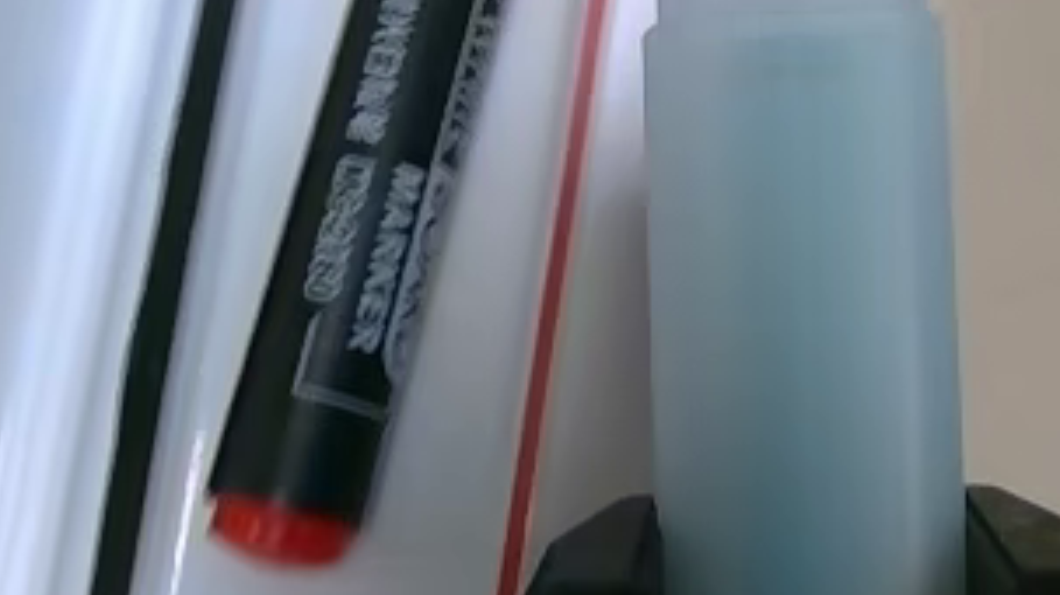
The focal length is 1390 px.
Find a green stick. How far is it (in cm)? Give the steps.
Position in the image: (802, 488)
Edges: (660, 526), (964, 511)
Span in the image = √((964 − 660)² + (526 − 511)²) = 304 px
Physical span ≈ 2.5 cm
Depth = focal length × physical span / span in the image = 1390 × 2.5 / 304 = 11.4 cm
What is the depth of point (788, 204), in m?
0.111
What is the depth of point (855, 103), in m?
0.112
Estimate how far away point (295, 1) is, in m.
0.177
